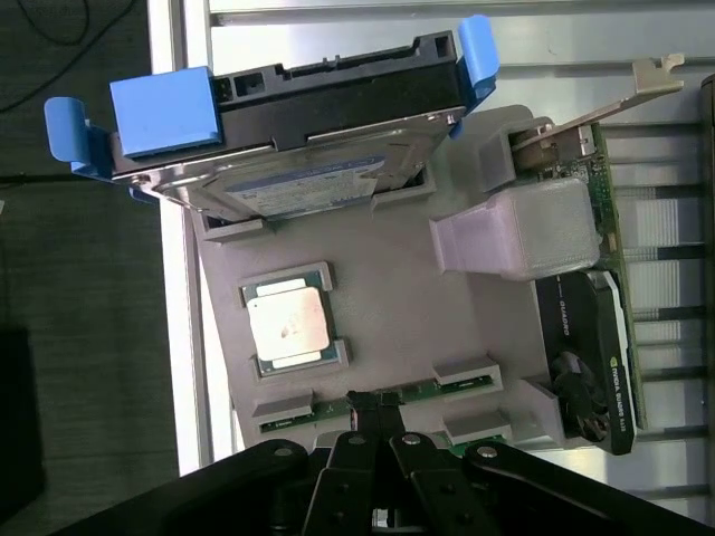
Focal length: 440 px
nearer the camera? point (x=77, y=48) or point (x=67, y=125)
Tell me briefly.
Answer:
Comparing point (x=77, y=48) and point (x=67, y=125), the smaller distance from the camera belongs to point (x=67, y=125).
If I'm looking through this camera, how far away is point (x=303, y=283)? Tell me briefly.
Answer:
Along the camera's viewing axis, point (x=303, y=283) is 255 millimeters out.
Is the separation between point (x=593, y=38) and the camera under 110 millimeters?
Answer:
no
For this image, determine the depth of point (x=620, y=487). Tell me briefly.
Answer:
The range from the camera to point (x=620, y=487) is 289 millimeters.
